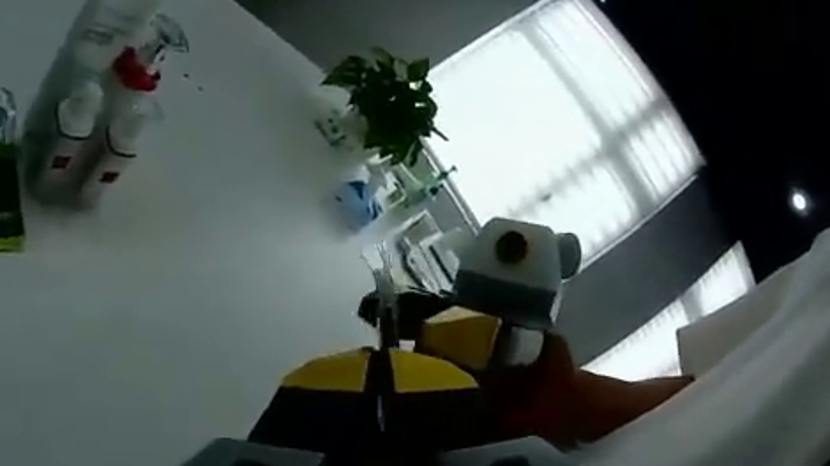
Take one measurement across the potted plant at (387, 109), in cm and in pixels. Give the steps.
Real span: about 35.9 cm
Endpoints: (371, 53), (402, 162)
Span in the image = sqrt((402 - 371)^2 + (162 - 53)^2) = 113 px
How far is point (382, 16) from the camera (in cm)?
261.9
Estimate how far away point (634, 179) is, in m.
2.11
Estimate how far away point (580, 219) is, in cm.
219.8
